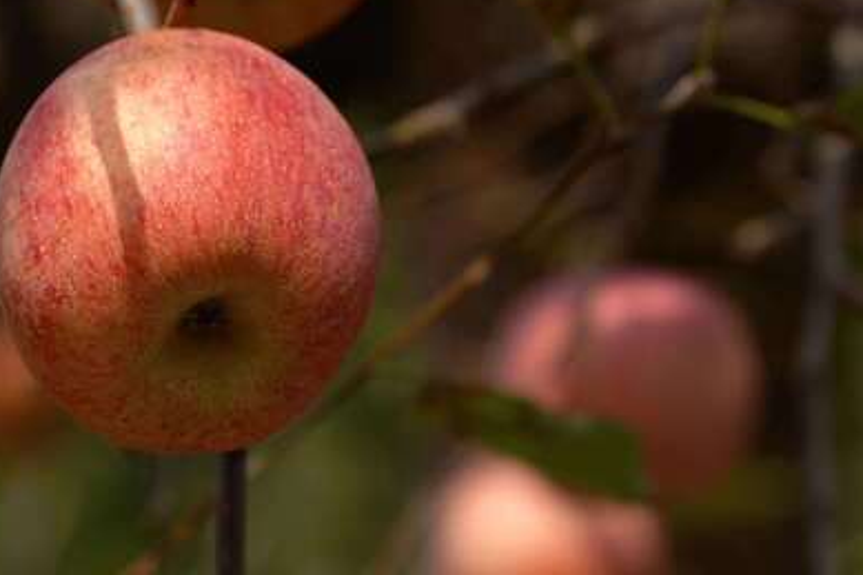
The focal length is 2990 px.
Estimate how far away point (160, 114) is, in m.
0.53
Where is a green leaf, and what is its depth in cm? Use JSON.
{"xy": [544, 438], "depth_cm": 69.8}
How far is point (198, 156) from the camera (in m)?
0.53
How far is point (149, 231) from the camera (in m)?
0.52
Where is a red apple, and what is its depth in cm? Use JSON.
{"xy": [183, 243], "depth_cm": 52.4}
